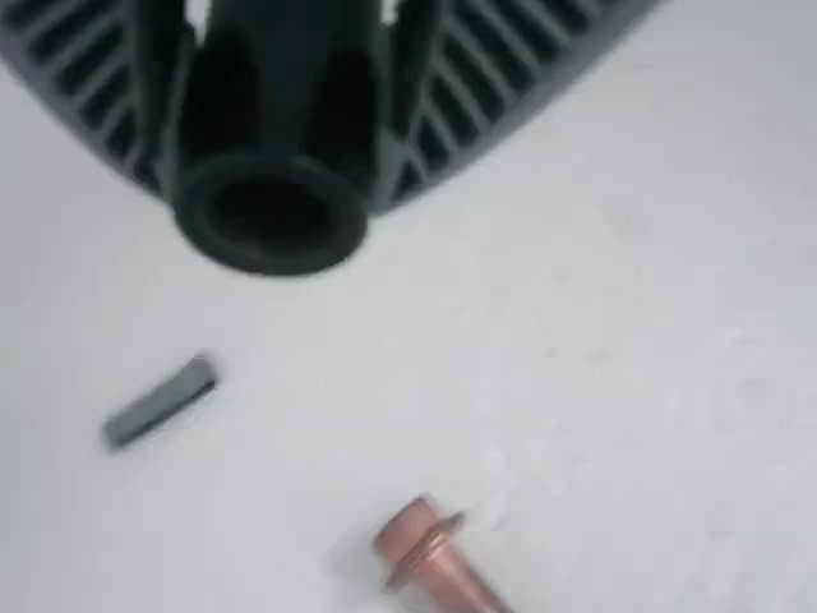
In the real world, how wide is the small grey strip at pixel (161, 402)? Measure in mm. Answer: ~14 millimeters
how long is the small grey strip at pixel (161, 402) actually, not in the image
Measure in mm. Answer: ~56 millimeters
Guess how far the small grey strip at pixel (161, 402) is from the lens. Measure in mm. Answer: ~249 millimeters
